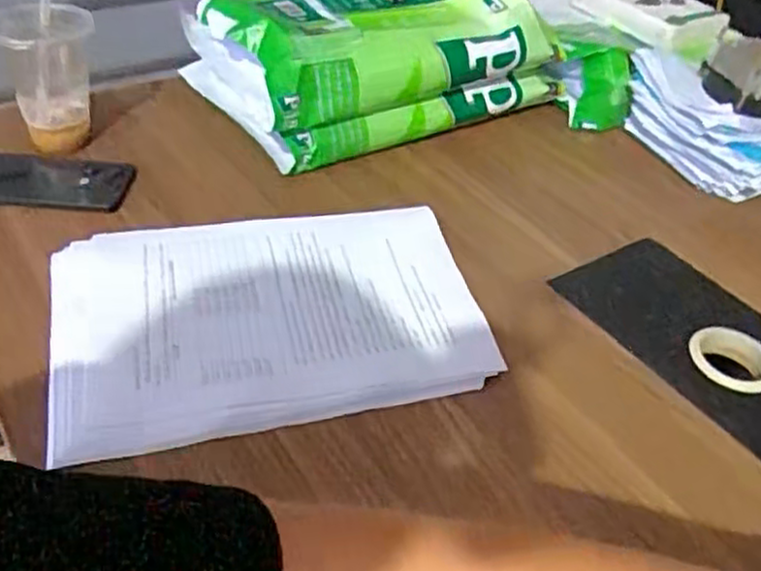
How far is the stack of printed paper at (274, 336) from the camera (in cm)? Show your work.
Edges: (47, 388), (485, 316)
Actual size ≈ 34.5 cm
Size in pixels = √((485 - 47)² + (388 - 316)²) = 444 px
Focal length ≈ 750 px
Distance = focal length × actual size / size in pixels = 750 × 34.5 / 444 = 58.3 cm
